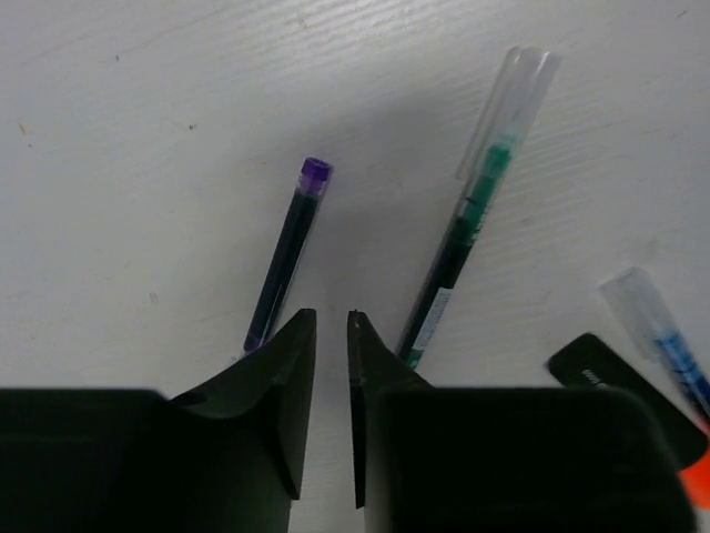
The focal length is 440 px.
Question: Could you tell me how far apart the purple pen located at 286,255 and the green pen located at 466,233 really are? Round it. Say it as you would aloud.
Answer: Three inches.

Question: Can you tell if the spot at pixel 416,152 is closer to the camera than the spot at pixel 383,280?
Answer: Yes.

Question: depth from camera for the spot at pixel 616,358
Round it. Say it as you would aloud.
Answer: Seven inches.

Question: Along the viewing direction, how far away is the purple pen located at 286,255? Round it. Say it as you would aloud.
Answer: Seven inches.

